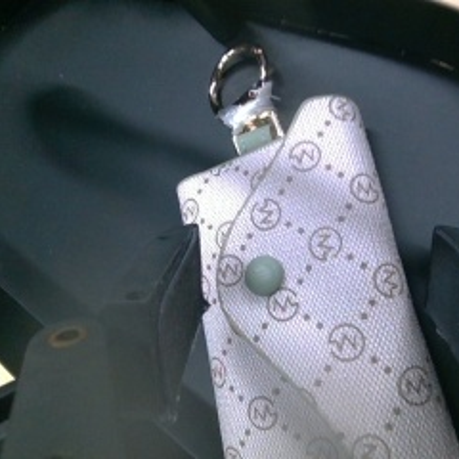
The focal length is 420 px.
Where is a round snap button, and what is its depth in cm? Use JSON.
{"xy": [264, 274], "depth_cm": 10.7}
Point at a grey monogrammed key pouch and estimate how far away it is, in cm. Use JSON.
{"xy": [310, 285], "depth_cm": 10.5}
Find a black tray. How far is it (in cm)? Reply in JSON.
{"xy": [8, 163], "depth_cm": 20.1}
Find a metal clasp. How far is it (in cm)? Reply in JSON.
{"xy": [238, 75], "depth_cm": 15.5}
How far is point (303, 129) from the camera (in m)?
0.115
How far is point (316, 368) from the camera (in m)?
0.101
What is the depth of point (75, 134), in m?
0.185
